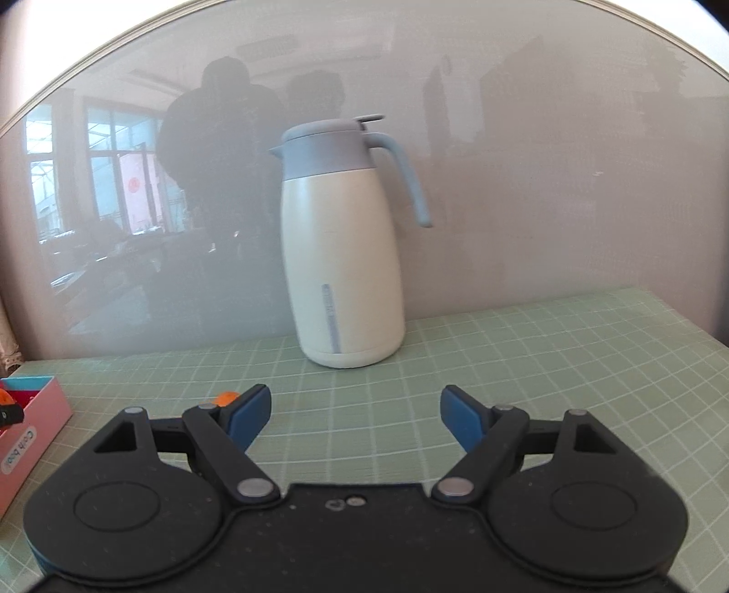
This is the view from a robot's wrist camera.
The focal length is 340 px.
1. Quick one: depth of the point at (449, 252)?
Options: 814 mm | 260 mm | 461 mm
461 mm
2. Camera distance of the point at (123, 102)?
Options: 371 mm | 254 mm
371 mm
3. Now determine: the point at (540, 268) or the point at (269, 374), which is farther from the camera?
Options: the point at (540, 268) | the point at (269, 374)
the point at (540, 268)
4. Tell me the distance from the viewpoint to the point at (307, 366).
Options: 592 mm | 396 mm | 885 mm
396 mm
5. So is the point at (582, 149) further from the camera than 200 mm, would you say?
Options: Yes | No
Yes
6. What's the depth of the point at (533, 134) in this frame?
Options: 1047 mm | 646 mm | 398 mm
398 mm
